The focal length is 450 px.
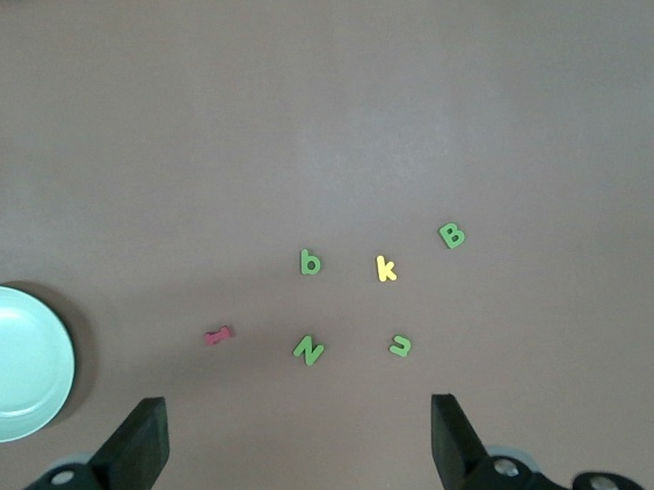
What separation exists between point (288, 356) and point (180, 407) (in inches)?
6.25

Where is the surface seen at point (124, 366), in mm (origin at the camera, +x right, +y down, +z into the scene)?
(-266, 160, 590)

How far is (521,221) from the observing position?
589 millimetres

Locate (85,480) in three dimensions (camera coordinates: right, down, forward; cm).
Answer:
(-5.6, 5.4, 10.3)

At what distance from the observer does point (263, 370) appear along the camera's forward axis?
1.951 ft

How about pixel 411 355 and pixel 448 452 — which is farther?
pixel 411 355

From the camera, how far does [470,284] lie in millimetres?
593

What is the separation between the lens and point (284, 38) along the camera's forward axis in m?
0.56

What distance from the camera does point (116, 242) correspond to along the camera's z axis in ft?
1.90

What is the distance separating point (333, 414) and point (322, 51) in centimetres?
47.5

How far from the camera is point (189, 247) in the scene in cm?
58.0

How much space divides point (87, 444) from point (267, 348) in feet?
0.90

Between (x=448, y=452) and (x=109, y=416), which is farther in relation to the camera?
(x=109, y=416)

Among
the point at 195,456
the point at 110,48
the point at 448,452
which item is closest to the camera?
the point at 448,452

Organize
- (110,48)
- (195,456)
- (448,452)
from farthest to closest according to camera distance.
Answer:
1. (195,456)
2. (110,48)
3. (448,452)

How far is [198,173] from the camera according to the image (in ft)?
1.88

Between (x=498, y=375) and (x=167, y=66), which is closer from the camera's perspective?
(x=167, y=66)

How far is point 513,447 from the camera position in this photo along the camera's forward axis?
611mm

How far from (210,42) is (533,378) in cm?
61.3

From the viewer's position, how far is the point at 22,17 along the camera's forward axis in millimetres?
555

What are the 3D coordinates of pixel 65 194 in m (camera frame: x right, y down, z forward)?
(-0.335, -0.065, 0.572)

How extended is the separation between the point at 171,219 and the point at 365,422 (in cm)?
37.2

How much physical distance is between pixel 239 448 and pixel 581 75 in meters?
0.67
